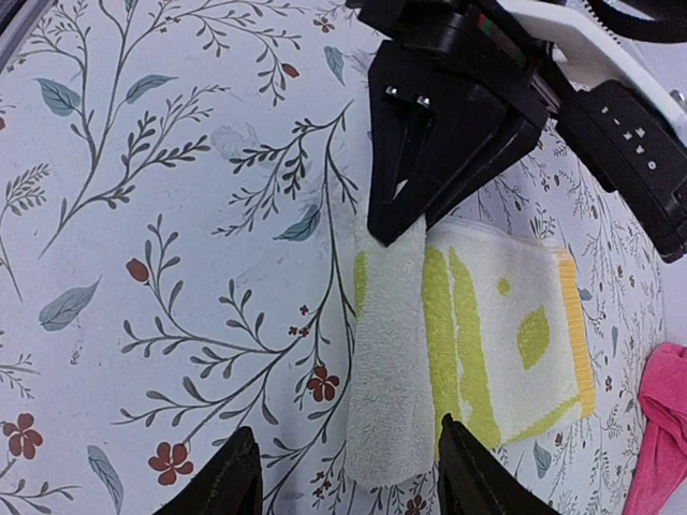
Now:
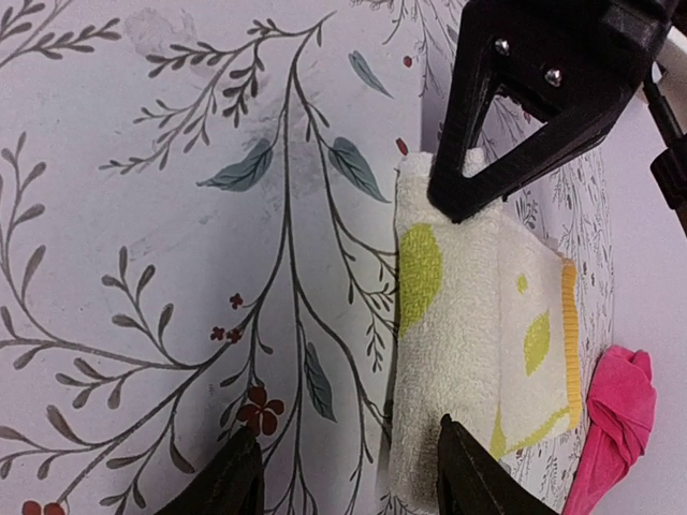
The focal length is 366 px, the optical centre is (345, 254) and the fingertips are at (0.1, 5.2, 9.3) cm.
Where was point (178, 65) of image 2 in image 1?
[251, 163]
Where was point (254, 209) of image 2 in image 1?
[312, 251]
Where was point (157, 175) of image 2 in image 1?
[247, 235]
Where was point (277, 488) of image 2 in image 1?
[335, 443]
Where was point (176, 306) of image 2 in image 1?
[266, 313]
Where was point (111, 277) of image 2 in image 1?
[224, 297]
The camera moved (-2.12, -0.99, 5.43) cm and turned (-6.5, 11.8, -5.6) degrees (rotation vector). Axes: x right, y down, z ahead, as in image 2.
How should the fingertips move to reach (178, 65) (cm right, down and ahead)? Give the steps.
In image 1: (251, 163)
Lens distortion: too large to triangulate
Depth by eye ≈ 9.0 cm
Right of the camera ≈ -4.9 cm
Down from the camera ≈ -5.6 cm
From the fingertips = (right, down, depth) − fingertips = (-4.9, -5.6, 9.0) − (0.1, 5.2, 9.3) = (-5.0, -10.8, -0.3) cm
Between the fingers? no
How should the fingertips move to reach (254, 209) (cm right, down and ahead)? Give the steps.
In image 1: (312, 251)
Lens distortion: too large to triangulate
Depth by eye ≈ 10.4 cm
Right of the camera = (x − centre x) × depth / focal length = (254 − 345) × 10.4 / 366 = -2.6 cm
Down from the camera = (y − centre y) × depth / focal length = (209 − 254) × 10.4 / 366 = -1.3 cm
From the fingertips = (right, down, depth) − fingertips = (-2.6, -1.3, 10.4) − (0.1, 5.2, 9.3) = (-2.7, -6.5, 1.1) cm
Between the fingers? no
